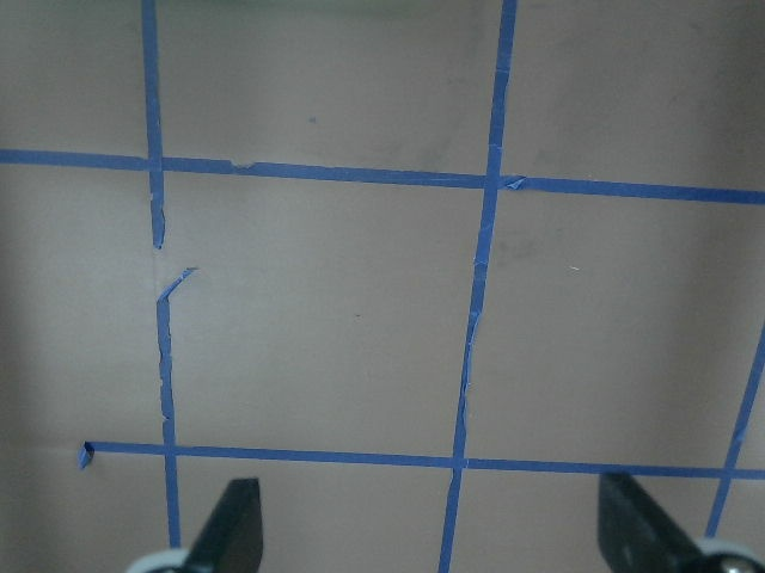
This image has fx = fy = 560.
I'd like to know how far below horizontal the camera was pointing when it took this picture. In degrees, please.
73 deg

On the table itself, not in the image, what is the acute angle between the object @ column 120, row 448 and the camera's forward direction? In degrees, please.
88 deg

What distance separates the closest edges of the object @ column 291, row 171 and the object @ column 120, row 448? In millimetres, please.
227mm

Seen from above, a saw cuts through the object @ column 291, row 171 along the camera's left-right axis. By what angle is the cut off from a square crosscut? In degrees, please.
85 deg

